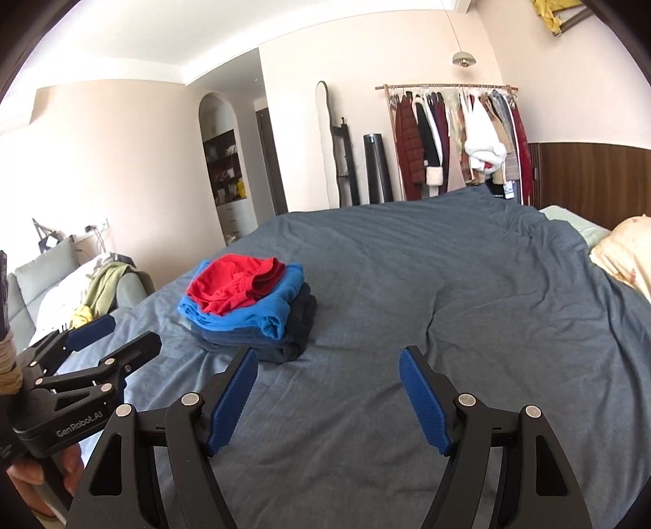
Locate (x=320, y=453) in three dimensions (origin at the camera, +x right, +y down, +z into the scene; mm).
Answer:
(-12, 202, 241)

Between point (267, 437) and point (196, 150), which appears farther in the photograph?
point (196, 150)

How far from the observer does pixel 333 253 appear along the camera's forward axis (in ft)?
2.809

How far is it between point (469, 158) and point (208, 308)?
1577 mm

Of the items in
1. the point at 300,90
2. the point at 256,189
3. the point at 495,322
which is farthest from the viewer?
the point at 256,189

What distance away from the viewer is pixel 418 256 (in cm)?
72.2

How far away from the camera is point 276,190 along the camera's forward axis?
12.315 ft

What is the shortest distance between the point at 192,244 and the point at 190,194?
0.543m

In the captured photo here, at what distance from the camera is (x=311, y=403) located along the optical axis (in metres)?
0.318

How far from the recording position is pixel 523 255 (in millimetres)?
588

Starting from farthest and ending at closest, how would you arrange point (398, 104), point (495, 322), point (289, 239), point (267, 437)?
point (398, 104), point (289, 239), point (495, 322), point (267, 437)

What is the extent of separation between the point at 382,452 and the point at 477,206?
128.8 centimetres

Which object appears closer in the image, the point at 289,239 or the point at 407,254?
the point at 407,254

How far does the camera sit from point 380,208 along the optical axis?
1.420 metres

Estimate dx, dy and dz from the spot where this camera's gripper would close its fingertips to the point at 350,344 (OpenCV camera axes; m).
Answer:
(0.035, 0.078, 0.304)

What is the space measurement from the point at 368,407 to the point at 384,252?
1.901ft

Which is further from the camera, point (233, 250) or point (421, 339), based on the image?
point (233, 250)

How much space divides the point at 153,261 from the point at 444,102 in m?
2.614

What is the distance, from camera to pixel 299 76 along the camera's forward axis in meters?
1.600

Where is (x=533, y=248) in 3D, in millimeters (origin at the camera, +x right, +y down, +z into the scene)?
(643, -100, 599)

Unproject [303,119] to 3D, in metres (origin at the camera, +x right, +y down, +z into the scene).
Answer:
(-0.229, -1.361, 1.801)

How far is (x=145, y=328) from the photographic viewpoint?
554 millimetres

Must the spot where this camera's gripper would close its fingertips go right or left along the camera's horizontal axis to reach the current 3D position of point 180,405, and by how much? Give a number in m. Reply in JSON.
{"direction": "left", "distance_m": 0.054}

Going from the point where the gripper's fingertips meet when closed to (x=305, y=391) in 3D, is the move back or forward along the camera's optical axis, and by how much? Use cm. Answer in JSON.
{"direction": "forward", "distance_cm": 21.4}

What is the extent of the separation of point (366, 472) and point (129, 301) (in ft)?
4.168

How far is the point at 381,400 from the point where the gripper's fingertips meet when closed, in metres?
0.220

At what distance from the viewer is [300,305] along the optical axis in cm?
45.9
